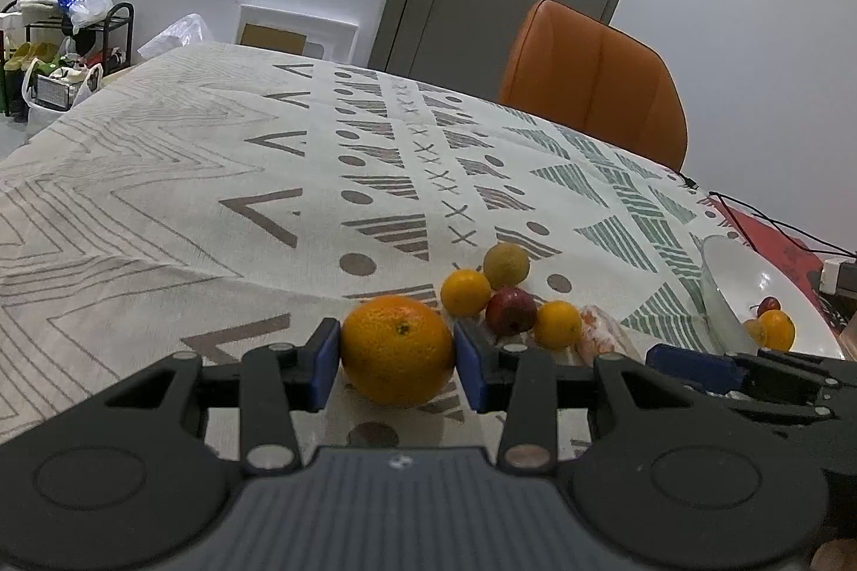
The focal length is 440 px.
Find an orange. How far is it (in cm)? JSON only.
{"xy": [396, 345], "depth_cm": 13.0}
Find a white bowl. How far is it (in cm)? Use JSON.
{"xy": [740, 276], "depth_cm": 31.3}
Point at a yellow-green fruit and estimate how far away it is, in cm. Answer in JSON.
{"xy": [504, 262], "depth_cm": 22.9}
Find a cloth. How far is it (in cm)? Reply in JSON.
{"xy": [228, 196], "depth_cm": 22.5}
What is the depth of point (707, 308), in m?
0.256
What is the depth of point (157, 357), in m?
0.142
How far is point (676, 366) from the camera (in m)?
0.167
